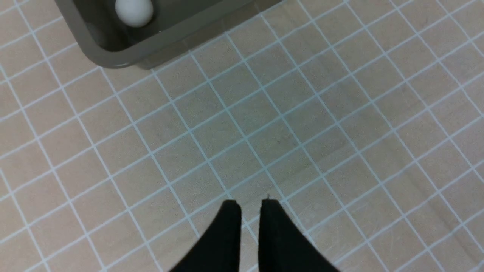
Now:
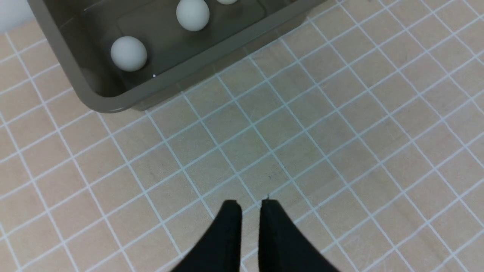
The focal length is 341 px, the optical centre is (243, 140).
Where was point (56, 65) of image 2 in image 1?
[59, 18]
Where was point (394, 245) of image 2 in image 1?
[403, 213]
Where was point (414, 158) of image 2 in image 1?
[428, 126]
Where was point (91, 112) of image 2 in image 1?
[95, 69]
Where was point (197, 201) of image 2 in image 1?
[204, 164]
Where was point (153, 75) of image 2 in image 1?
[159, 31]
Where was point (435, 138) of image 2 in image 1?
[451, 106]
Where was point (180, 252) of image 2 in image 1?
[187, 215]
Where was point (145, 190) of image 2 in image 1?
[151, 151]
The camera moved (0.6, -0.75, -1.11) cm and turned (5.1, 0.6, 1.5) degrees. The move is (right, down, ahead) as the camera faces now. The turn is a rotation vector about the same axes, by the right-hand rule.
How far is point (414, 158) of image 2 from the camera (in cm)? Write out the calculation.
Match in image 1: (428, 126)
Lens distortion: small
With the camera's turn undone = (428, 126) rotated by (-5.1, -0.6, -1.5) degrees = (423, 152)
Parallax in x = 423 - 414 = 9 px, too small to triangulate
Estimated depth ≈ 39.5 cm
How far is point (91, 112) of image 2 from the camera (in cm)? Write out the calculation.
Match in image 1: (95, 69)
Lens distortion: small
With the camera's turn undone = (95, 69) rotated by (-5.1, -0.6, -1.5) degrees = (91, 104)
Parallax in y = 104 - 112 = -8 px, too small to triangulate
Estimated depth ≈ 40.4 cm
